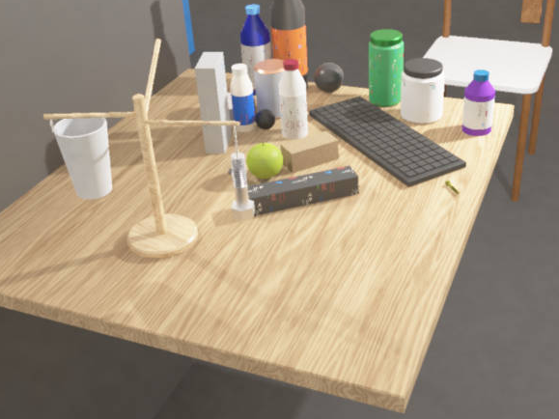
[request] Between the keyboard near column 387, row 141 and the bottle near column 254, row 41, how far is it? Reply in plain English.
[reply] My estimate is 0.40 m.
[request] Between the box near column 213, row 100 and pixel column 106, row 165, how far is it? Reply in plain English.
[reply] My estimate is 0.37 m.
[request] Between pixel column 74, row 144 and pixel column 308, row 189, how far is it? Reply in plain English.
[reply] My estimate is 0.41 m.
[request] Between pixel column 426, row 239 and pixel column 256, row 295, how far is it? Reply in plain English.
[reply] My estimate is 0.29 m.
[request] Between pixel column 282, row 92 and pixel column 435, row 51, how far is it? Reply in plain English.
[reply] My estimate is 1.54 m.
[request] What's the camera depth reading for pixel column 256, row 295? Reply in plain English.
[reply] Looks like 1.11 m.
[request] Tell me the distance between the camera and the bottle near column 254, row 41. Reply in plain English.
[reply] 1.65 m or so.
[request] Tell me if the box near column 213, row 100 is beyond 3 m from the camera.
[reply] nope
